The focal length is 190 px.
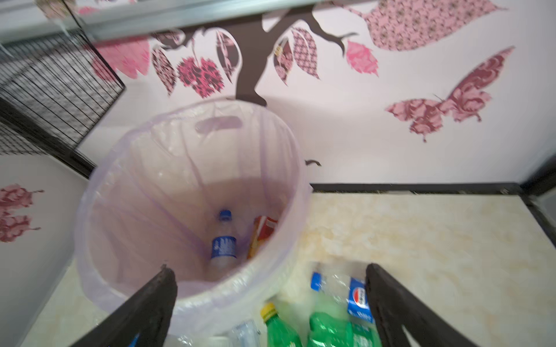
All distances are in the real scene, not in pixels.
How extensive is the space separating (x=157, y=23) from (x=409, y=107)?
1.467 ft

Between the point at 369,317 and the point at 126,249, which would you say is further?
the point at 369,317

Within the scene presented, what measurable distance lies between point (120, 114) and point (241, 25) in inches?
14.03

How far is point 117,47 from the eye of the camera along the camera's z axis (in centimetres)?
33.7

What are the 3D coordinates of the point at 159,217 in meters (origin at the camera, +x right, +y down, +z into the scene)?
(-0.188, 0.084, 0.331)

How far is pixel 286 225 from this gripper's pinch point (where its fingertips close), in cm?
9.2

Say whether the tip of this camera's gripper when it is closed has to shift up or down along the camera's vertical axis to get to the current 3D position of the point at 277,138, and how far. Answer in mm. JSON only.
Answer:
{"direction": "up", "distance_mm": 89}

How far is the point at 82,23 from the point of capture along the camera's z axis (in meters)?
0.272

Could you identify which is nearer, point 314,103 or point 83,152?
point 314,103

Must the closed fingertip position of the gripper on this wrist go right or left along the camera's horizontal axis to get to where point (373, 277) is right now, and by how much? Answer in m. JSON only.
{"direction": "right", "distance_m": 0.048}

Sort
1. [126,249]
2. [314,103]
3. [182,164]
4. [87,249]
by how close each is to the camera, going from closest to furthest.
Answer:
[87,249], [126,249], [182,164], [314,103]

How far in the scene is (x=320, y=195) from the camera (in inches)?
20.54

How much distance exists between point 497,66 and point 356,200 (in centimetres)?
32.8

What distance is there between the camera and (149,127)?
303mm

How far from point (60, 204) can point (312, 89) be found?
2.453ft

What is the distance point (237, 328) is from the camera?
0.356 m

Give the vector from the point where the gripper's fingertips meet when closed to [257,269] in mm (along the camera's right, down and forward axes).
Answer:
(-10, 36, 78)

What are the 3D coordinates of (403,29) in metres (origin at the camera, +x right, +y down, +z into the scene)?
(0.194, -0.184, 0.282)

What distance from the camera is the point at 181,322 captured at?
19.6 cm

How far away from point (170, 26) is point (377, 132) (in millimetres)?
421

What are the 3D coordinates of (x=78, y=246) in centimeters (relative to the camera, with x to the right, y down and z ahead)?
(-20.0, 8.0, 20.3)

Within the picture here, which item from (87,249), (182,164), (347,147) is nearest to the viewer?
(87,249)

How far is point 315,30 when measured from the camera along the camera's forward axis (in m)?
0.294

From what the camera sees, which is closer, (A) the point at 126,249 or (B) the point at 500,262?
(A) the point at 126,249

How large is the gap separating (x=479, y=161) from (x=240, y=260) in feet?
1.934

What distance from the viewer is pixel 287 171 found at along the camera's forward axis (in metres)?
0.318

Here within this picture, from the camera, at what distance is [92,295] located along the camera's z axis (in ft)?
0.575
